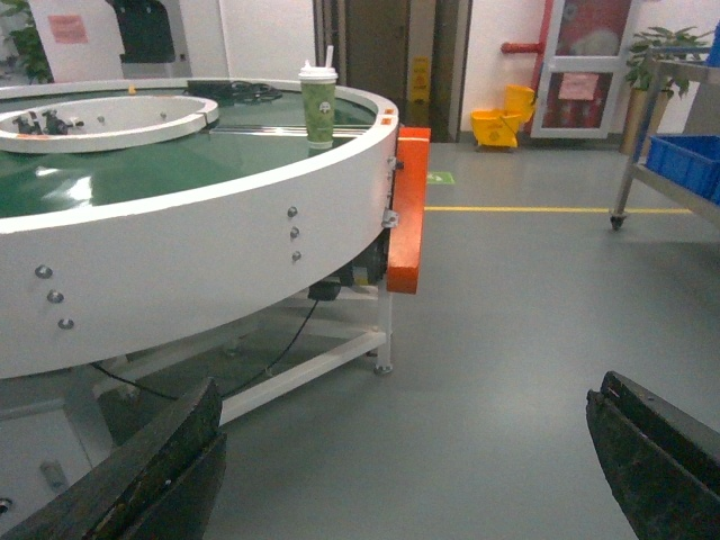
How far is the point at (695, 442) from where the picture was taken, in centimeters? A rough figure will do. about 7 cm
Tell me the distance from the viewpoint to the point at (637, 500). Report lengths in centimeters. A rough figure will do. about 10 cm
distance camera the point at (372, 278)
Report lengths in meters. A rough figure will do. about 1.22 m
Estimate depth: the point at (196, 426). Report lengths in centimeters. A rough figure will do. about 9 cm
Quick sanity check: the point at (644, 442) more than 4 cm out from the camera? yes
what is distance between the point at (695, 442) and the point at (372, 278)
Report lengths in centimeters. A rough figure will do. about 115 cm
